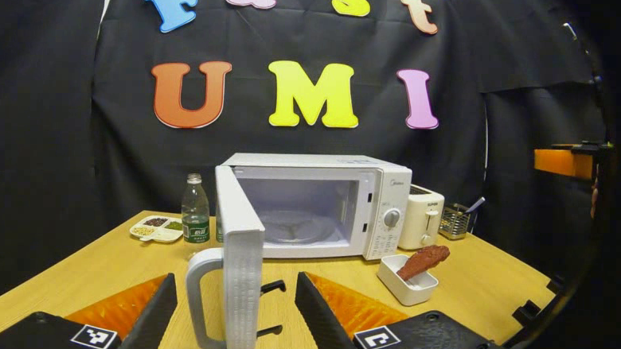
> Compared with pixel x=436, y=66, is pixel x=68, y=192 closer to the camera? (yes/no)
Yes
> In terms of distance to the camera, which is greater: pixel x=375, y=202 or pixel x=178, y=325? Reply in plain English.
Between pixel x=178, y=325 and pixel x=375, y=202, the one that lies farther from the camera is pixel x=375, y=202.
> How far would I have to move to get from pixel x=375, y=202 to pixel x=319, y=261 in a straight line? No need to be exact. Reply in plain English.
The direct distance between pixel x=375, y=202 and pixel x=319, y=261 works out to 19 centimeters.
